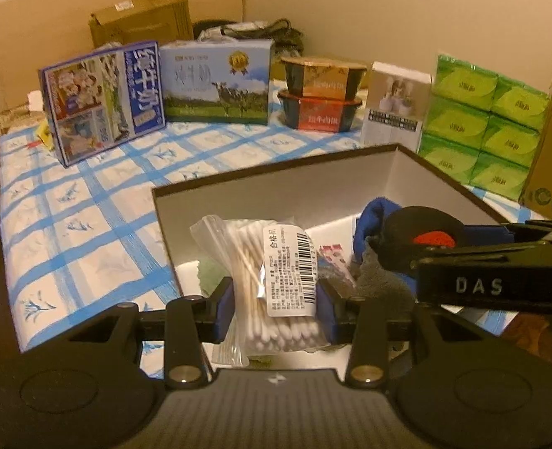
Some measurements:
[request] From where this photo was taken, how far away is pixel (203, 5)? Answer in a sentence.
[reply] The photo places pixel (203, 5) at a depth of 130.4 cm.
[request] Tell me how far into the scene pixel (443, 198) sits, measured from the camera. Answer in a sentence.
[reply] The distance between the lens and pixel (443, 198) is 36.9 cm.
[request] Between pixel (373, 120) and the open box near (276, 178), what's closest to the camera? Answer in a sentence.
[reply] Looking at pixel (373, 120) and the open box near (276, 178), what sits nearer the lens is the open box near (276, 178).
